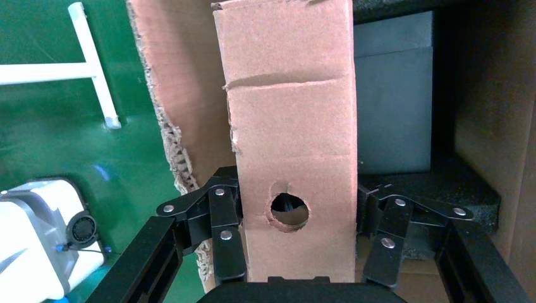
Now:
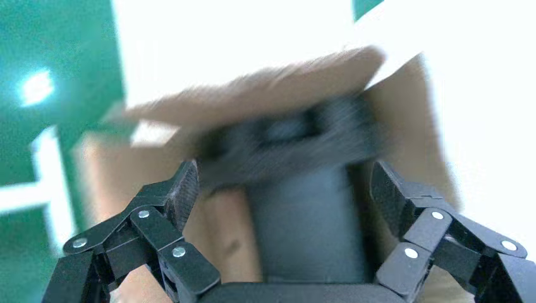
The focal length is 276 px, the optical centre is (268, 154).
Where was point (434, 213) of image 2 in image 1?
on the gripper
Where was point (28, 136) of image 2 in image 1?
out of view
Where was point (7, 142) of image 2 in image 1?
out of view
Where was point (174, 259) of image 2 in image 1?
on the gripper
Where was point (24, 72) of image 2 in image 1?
out of view
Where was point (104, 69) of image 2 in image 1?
out of view
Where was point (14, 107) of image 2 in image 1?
out of view
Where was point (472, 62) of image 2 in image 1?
out of view
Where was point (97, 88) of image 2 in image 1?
out of view
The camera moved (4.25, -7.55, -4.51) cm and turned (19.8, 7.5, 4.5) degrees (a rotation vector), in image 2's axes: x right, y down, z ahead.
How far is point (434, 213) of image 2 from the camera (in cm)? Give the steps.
In image 1: it moves with the camera, so can't triangulate
Depth ≈ 10.5 cm
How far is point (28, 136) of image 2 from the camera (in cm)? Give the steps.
In image 1: out of view, so can't triangulate
Depth ≈ 42.4 cm
